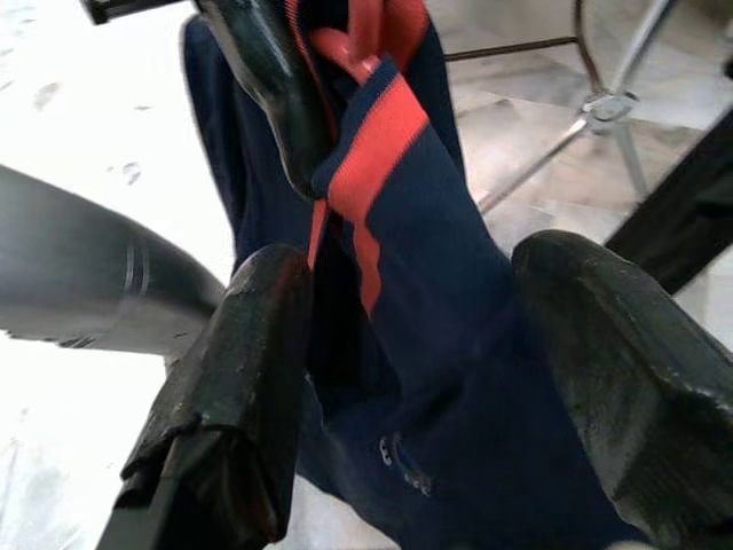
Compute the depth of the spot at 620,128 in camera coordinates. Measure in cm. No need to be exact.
76 centimeters
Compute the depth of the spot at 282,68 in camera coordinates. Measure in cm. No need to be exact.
12 centimeters
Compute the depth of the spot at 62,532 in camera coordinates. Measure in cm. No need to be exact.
75 centimeters
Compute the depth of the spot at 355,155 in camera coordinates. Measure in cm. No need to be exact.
10 centimeters
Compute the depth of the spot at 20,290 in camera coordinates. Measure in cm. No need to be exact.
24 centimeters
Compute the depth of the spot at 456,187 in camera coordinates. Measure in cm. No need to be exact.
10 centimeters
